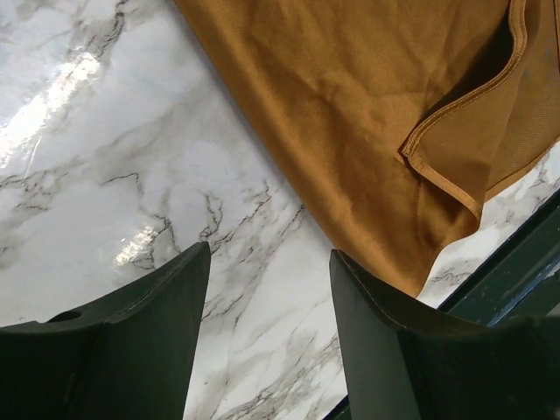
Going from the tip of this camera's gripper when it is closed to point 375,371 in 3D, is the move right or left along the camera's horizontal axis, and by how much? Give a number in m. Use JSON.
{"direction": "right", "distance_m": 0.027}

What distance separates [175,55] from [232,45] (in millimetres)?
25

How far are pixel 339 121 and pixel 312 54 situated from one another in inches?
1.42

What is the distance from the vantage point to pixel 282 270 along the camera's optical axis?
215 millimetres

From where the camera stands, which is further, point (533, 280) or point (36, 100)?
point (533, 280)

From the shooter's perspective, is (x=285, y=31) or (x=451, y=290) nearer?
(x=285, y=31)

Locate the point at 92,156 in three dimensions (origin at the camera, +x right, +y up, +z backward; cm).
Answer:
(-8.5, 2.6, -15.1)

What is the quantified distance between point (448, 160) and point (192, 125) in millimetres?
162

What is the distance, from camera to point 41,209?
0.499 ft

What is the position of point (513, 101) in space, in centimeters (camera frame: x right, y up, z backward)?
(15.4, 7.5, -22.5)

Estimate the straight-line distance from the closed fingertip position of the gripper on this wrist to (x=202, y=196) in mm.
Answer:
53

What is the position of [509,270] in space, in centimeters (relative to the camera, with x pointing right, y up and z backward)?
(20.8, -5.2, -31.0)

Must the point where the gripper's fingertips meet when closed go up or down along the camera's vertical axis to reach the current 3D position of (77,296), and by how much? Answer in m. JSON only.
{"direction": "down", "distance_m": 0.023}

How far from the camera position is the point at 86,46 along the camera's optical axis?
13.5 centimetres

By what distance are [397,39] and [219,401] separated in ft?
0.840

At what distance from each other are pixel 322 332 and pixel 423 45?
0.197 m

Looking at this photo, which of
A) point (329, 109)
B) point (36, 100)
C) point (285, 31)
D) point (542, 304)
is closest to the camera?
point (36, 100)

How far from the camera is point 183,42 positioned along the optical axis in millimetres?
147

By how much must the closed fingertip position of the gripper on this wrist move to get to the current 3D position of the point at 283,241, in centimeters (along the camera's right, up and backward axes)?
(0.7, 0.2, -5.7)

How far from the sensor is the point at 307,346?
251mm

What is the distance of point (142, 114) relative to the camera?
5.99 inches

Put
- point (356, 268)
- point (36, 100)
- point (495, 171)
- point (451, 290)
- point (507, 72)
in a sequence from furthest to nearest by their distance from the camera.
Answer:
point (451, 290), point (495, 171), point (507, 72), point (36, 100), point (356, 268)

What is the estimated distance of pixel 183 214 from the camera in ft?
0.581

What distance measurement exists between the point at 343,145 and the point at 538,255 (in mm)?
255

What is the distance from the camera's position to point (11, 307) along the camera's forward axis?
0.164 metres

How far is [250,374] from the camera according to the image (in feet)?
0.791

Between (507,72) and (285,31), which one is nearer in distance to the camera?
(285,31)
